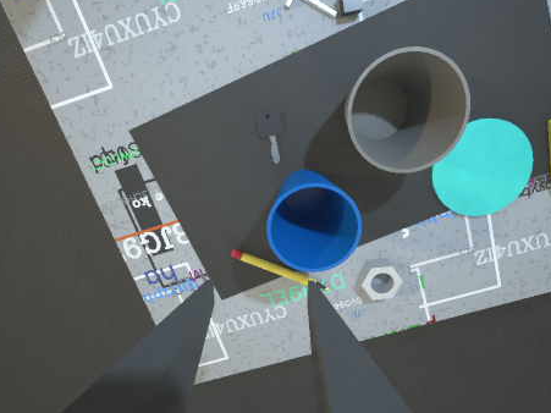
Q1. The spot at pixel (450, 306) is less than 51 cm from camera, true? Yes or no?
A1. Yes

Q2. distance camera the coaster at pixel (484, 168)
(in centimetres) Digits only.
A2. 35.0

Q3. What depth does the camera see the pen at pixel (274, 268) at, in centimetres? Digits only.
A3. 38.1

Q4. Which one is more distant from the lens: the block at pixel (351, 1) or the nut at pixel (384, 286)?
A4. nut

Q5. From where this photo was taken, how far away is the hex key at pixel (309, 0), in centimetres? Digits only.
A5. 30.8

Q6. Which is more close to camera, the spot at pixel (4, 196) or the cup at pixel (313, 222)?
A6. cup at pixel (313, 222)

